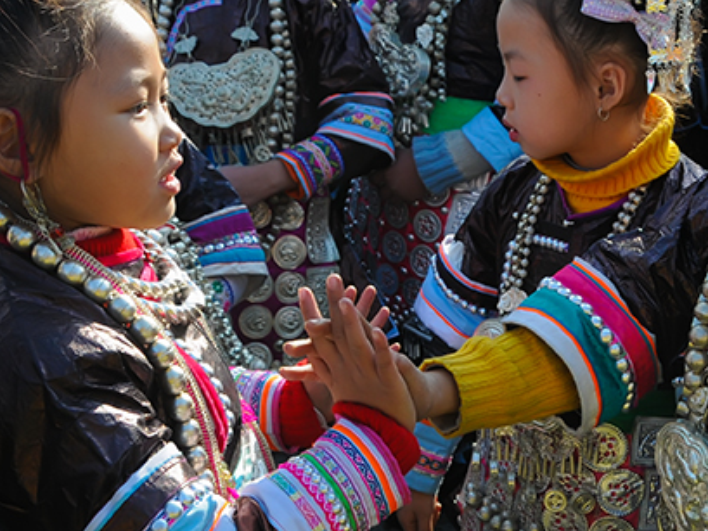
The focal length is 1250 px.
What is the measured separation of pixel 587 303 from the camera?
6.58ft

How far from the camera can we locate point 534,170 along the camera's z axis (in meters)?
2.72

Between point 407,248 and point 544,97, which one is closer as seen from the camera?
point 544,97

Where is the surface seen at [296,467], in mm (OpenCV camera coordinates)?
(-80, 294, 1848)

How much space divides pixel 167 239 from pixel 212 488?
126 centimetres

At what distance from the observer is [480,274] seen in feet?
9.09

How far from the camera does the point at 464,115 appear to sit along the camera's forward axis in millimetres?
3844

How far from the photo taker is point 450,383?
2000 millimetres

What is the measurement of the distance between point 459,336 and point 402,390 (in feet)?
2.72

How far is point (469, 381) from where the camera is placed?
78.7 inches

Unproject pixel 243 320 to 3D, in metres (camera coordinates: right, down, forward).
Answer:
(-0.31, 0.16, 3.64)

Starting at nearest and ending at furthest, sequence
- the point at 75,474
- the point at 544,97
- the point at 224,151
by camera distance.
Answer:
the point at 75,474 → the point at 544,97 → the point at 224,151

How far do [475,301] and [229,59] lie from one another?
4.49 feet

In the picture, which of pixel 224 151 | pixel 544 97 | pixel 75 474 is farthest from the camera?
pixel 224 151

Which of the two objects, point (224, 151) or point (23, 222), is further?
point (224, 151)

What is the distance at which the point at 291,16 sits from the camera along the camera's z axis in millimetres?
3794

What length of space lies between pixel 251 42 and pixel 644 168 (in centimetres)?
158

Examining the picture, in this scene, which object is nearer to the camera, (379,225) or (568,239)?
(568,239)

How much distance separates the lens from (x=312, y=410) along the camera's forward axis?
2272 mm

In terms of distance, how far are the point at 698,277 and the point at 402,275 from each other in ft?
6.73

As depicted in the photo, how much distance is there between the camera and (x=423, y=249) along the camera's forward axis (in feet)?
12.9

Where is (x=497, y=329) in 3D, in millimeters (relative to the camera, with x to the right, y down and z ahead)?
(244, 108, 2113)

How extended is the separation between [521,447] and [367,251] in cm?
176
